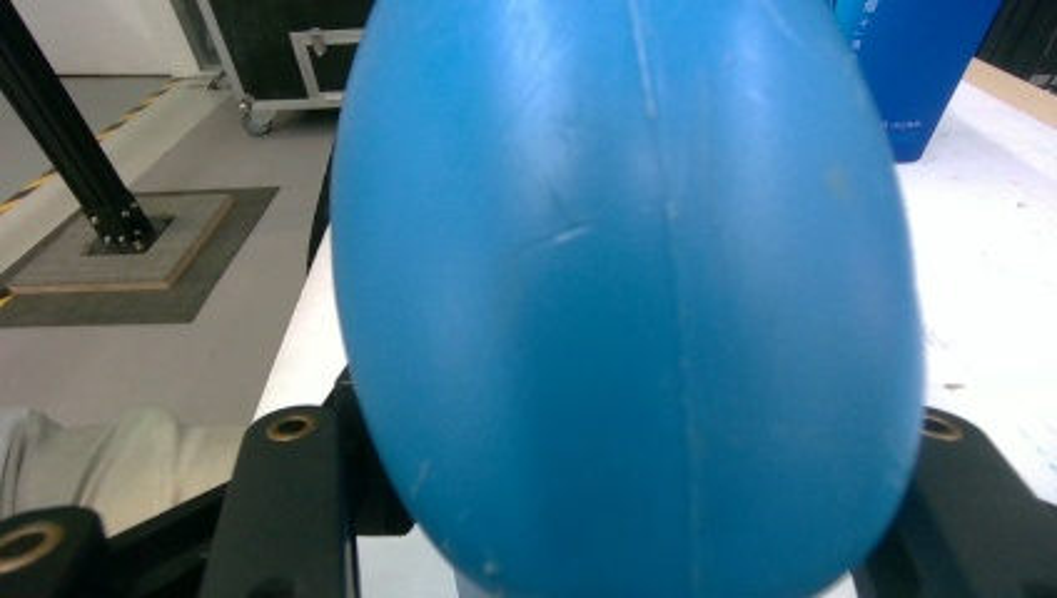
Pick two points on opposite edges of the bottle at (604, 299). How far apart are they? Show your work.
Physical span: about 7.0 cm
Edge pixels: (337, 299), (916, 299)
Apparent span = 916 - 337 = 579 px
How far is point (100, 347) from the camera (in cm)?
118.3
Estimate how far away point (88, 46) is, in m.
2.34
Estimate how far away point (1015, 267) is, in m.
0.27
